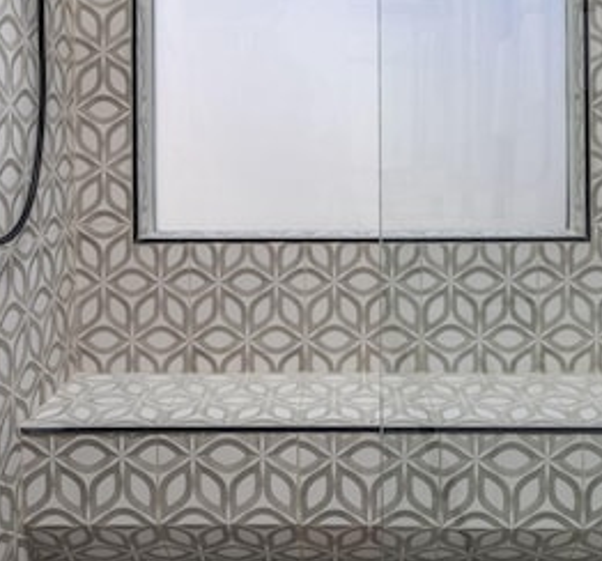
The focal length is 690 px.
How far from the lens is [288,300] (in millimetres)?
1684

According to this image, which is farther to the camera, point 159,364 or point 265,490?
point 159,364

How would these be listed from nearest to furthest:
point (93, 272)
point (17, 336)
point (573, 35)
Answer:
point (573, 35), point (17, 336), point (93, 272)

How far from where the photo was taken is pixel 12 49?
131cm

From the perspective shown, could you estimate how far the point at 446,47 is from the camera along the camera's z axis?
86 cm

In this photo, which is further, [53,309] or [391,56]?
[53,309]

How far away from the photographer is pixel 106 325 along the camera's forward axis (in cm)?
172

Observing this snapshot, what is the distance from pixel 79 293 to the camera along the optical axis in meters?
1.72

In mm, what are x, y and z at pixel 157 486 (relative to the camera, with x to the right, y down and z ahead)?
(-281, 394, 1467)

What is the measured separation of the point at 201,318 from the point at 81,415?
35 cm

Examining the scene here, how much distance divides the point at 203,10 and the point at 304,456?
106cm

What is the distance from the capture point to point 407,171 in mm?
918

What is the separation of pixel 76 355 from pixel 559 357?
1.21 meters

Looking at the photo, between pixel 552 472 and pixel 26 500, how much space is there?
105 centimetres

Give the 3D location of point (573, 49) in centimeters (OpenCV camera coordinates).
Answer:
(34, -29, 81)

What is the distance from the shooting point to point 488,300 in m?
0.91

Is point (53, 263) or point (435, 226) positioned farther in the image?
point (53, 263)

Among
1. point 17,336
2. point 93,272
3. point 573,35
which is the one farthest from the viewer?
point 93,272

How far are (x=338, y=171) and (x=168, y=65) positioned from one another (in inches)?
19.5

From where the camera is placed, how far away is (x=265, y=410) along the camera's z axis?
4.98 ft

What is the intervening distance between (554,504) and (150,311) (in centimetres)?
107

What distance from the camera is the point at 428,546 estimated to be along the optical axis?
99 centimetres

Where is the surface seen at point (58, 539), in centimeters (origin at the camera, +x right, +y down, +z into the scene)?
(-48, 50, 150)
